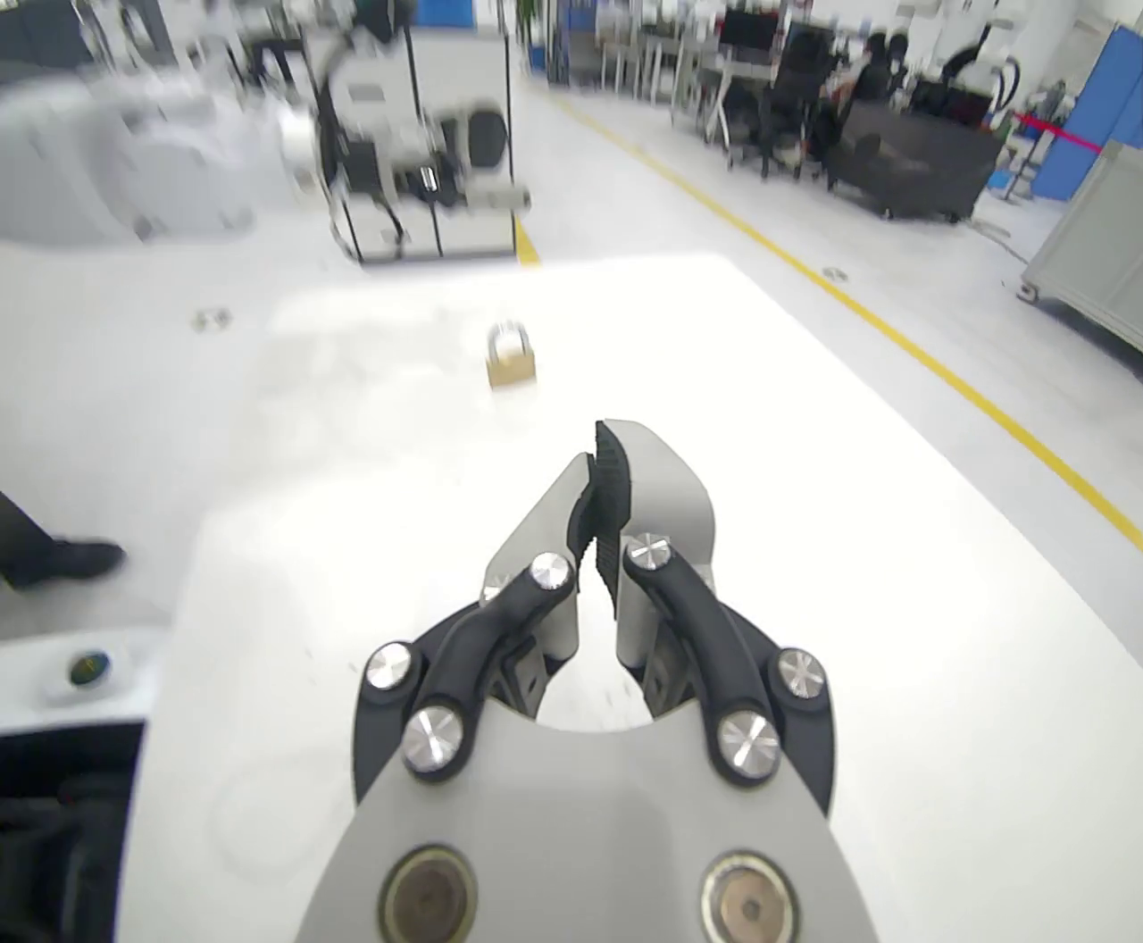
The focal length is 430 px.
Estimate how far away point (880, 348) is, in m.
1.799
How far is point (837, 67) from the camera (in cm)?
310.3
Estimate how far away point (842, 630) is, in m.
0.257
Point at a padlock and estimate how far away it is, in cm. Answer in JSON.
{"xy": [512, 360], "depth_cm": 39.3}
